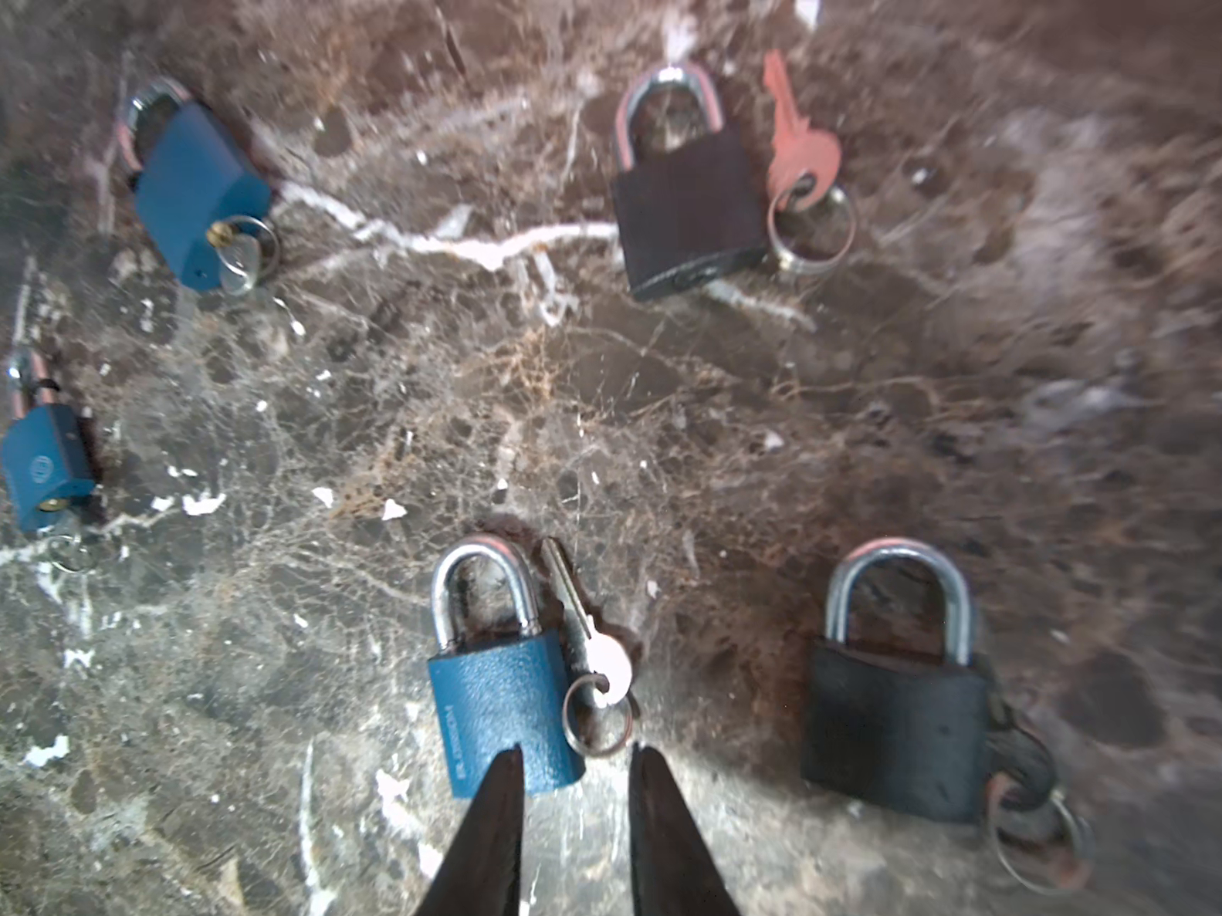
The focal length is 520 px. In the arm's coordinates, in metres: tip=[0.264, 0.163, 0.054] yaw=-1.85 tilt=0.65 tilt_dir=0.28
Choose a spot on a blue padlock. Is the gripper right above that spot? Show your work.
Blue padlock: pixel (502, 704)
Spot straight below the gripper: (625, 702)
Gap right in the image ~ -0.028 m
Gap up in the image ~ 0.000 m
Image right, in the arm's axes = (cos(yaw), sin(yaw)) = (cos(-1.85), sin(-1.85)) = (-0.276, -0.961)
Image up, in the arm's axes = (-sin(yaw), cos(yaw)) = (0.961, -0.276)
Move = gap right * image right + gap up * image up = -0.028 * (-0.276, -0.961) + 0.000 * (0.961, -0.276) = (0.008, 0.027) m
New position = tip + move = (0.264, 0.163) + (0.008, 0.027) = (0.272, 0.190) m
Length of the move = sqrt(0.008**2 + 0.027**2) = 0.028 m
Lined up (within 0.02 m)? 0.028 >= 0.02, so no
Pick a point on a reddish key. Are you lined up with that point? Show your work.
Reddish key: pixel (794, 136)
Spot straight below the gripper: (625, 702)
Gap right in the image ~ 0.044 m
Gap up in the image ~ 0.127 m
Image right, in the arm's axes = (cos(yaw), sin(yaw)) = (cos(-1.85), sin(-1.85)) = (-0.276, -0.961)
Image up, in the arm's axes = (-sin(yaw), cos(yaw)) = (0.961, -0.276)
Move = gap right * image right + gap up * image up = 0.044 * (-0.276, -0.961) + 0.127 * (0.961, -0.276) = (0.110, -0.077) m
New position = tip + move = (0.264, 0.163) + (0.110, -0.077) = (0.374, 0.086) m
Length of the move = sqrt(0.110**2 + (-0.077)**2) = 0.134 m
Lined up (within 0.02 m)? 0.134 >= 0.02, so no
